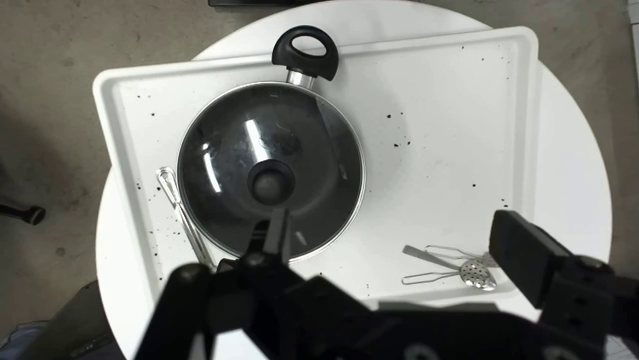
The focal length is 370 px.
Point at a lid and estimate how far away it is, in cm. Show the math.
Pixel: (271, 150)
Endpoints: (177, 165), (362, 173)
Apparent size = √((362 − 177)² + (173 − 165)²) = 185 px
Physical size ≈ 26.1 cm
Distance from the camera = focal length × physical size ÷ apparent size = 370 × 26.1 ÷ 185 = 52.2 cm
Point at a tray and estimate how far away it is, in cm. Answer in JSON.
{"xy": [433, 95], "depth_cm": 57.5}
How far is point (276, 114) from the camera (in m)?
0.512
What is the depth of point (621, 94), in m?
1.286
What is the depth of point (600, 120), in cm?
130.7
